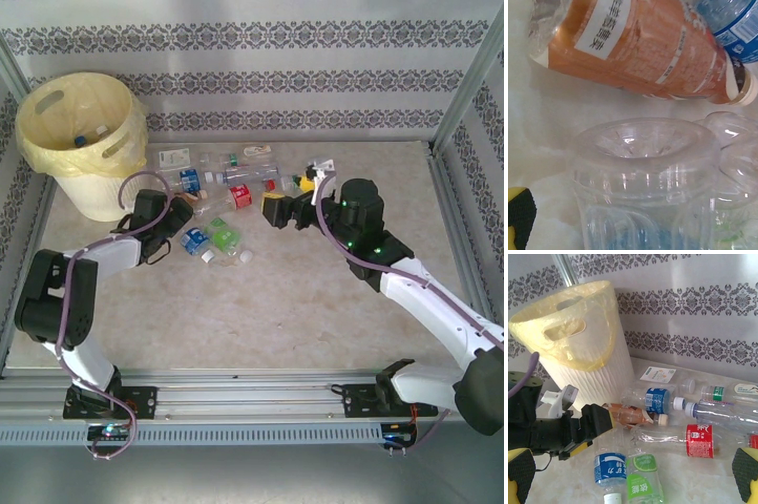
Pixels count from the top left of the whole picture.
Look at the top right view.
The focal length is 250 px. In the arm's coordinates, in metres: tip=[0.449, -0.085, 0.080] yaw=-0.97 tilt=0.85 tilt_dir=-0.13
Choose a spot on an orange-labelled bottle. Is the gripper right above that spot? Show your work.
Orange-labelled bottle: at (641, 38)
Going straight down, the gripper lands at: (588, 182)
Error right in the picture ≈ -0.003 m
Error up in the picture ≈ 0.065 m
Picture right, in the arm's axes = (cos(yaw), sin(yaw)) = (cos(-0.97), sin(-0.97)) = (0.565, -0.825)
Picture up, in the arm's axes = (-sin(yaw), cos(yaw)) = (0.825, 0.565)
Move = error right * picture right + error up * picture up = -0.003 * (0.565, -0.825) + 0.065 * (0.825, 0.565) = (0.052, 0.039) m
New position = tip + move = (0.449, -0.085) + (0.052, 0.039) = (0.501, -0.046) m
Distance to move = sqrt(0.052^2 + 0.039^2) = 0.065 m
Lined up (within 0.02 m)? 0.065 >= 0.02, so no
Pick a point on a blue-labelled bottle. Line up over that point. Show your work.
Blue-labelled bottle: at (750, 0)
Going straight down, the gripper lands at: (588, 182)
Error right in the picture ≈ 0.076 m
Error up in the picture ≈ 0.111 m
Picture right, in the arm's axes = (cos(yaw), sin(yaw)) = (cos(-0.97), sin(-0.97)) = (0.565, -0.825)
Picture up, in the arm's axes = (-sin(yaw), cos(yaw)) = (0.825, 0.565)
Move = error right * picture right + error up * picture up = 0.076 * (0.565, -0.825) + 0.111 * (0.825, 0.565) = (0.135, 0.000) m
New position = tip + move = (0.449, -0.085) + (0.135, 0.000) = (0.584, -0.085) m
Distance to move = sqrt(0.135^2 + 0.000^2) = 0.135 m
Lined up already (within 0.02 m)? 0.135 >= 0.02, so no
